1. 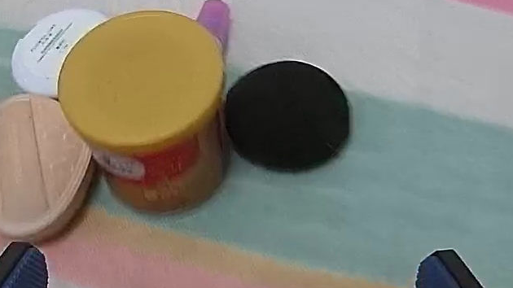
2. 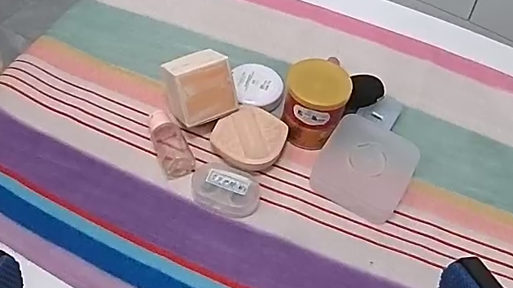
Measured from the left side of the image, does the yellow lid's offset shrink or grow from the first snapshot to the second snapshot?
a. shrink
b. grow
b.
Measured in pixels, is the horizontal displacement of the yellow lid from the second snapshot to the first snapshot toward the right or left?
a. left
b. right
a.
